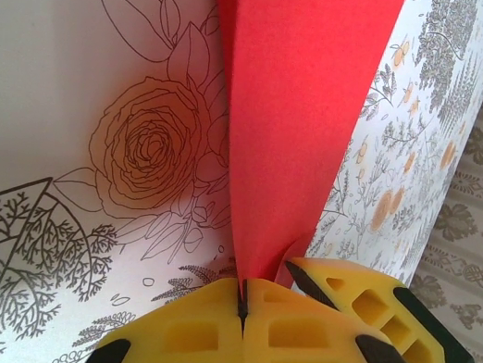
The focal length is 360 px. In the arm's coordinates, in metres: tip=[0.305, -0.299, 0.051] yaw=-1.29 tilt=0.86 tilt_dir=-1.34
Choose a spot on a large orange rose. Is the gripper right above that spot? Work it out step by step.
Large orange rose: pixel (149, 141)
Spot straight below the gripper: (156, 239)
Gap right in the image ≈ 0.002 m
Gap up in the image ≈ 0.034 m
Image right, in the arm's axes = (cos(yaw), sin(yaw)) = (cos(-1.29), sin(-1.29)) = (0.277, -0.961)
Image up, in the arm's axes = (-sin(yaw), cos(yaw)) = (0.961, 0.277)
Move = gap right * image right + gap up * image up = 0.002 * (0.277, -0.961) + 0.034 * (0.961, 0.277) = (0.033, 0.007) m
Goal = tip + move = (0.305, -0.299) + (0.033, 0.007) = (0.338, -0.292) m
Distance to move = sqrt(0.033^2 + 0.007^2) = 0.034 m
Lined up (within 0.02 m)? 0.034 >= 0.02, so no
